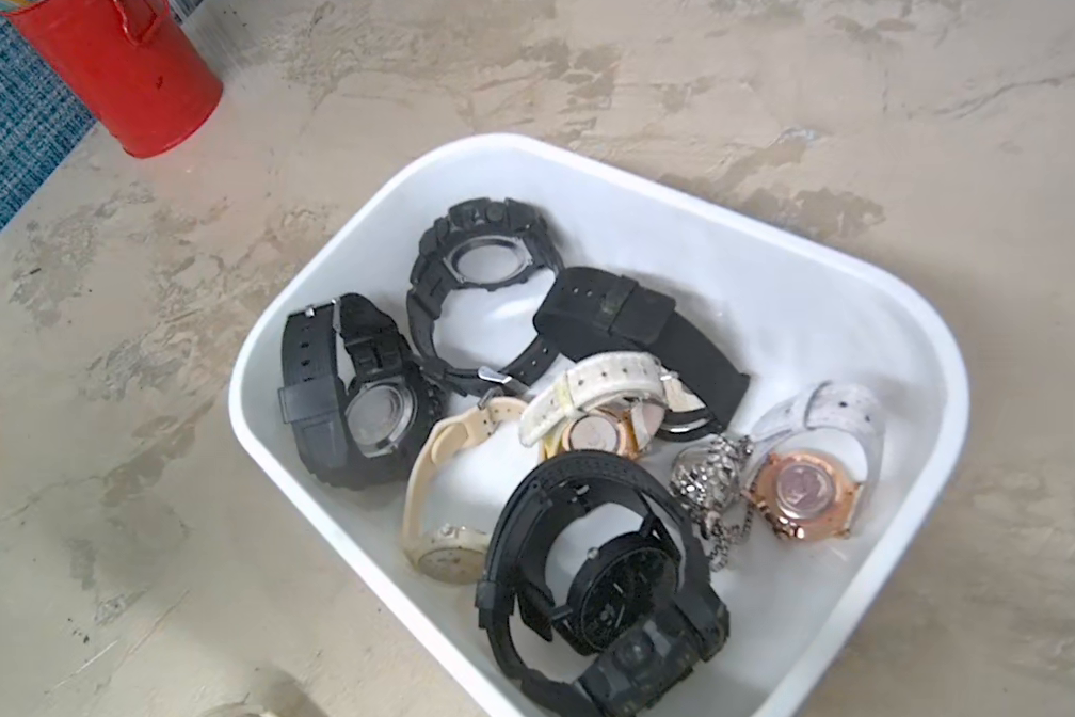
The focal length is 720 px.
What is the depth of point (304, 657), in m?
0.298
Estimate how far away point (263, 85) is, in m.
0.561
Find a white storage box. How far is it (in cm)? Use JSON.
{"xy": [802, 312], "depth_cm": 24.9}
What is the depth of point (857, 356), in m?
0.240
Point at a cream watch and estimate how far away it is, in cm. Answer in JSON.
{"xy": [446, 552], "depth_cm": 27.2}
